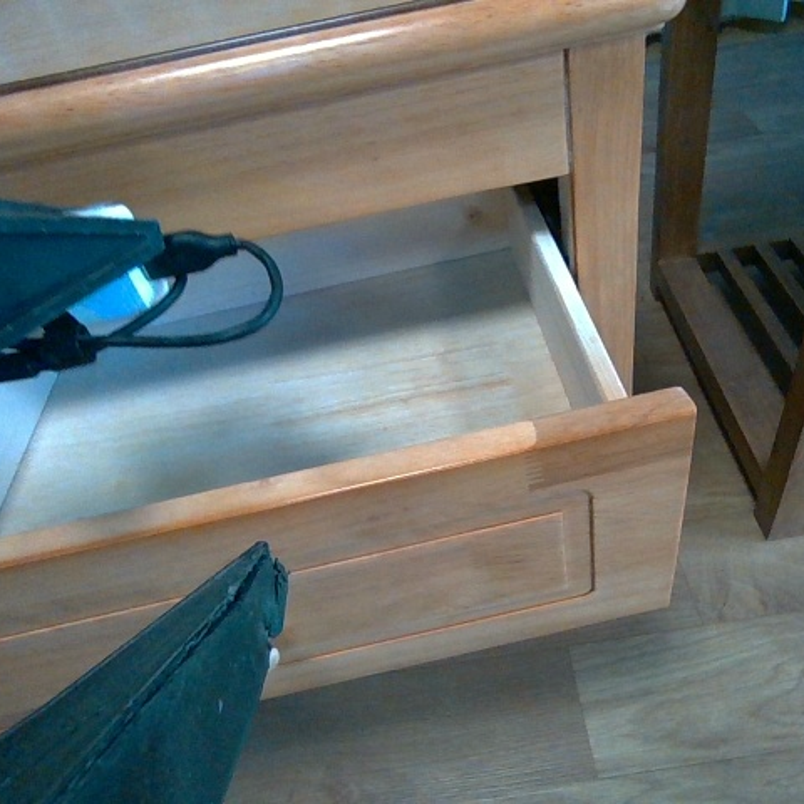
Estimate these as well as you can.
fingertips—the drawer at (x=372, y=473) distance in centimeters? About 13.5 cm.
